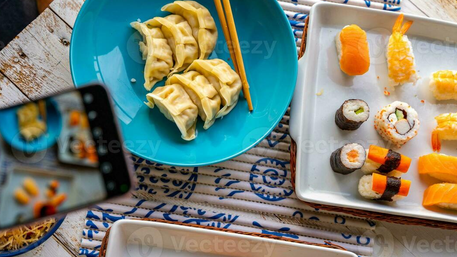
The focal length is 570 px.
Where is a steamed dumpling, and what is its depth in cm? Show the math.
Position in the image: (154, 54)
Edges: (144, 23), (158, 81)
Size in the image = sqrt((158 - 144)**2 + (81 - 23)**2) = 60 px
True size ~ 6.1 cm
Depth = focal length * true size / size in the image = 570 * 6.1 / 60 = 58.0 cm
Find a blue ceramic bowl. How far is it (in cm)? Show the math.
Position in the image: (125, 62)
Edges: (85, 3), (286, 106)
Size in the image = sqrt((286 - 85)**2 + (106 - 3)**2) = 226 px
True size ~ 23.1 cm
Depth = focal length * true size / size in the image = 570 * 23.1 / 226 = 58.3 cm
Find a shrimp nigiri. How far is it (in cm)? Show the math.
Position in the image: (400, 55)
Edges: (399, 14), (400, 84)
Size in the image = sqrt((400 - 399)**2 + (84 - 14)**2) = 70 px
True size ~ 7.5 cm
Depth = focal length * true size / size in the image = 570 * 7.5 / 70 = 61.1 cm
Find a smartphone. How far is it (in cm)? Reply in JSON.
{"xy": [11, 163], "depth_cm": 40.5}
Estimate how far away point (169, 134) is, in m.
0.578
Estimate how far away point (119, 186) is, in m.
0.395
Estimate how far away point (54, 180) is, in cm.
40.4
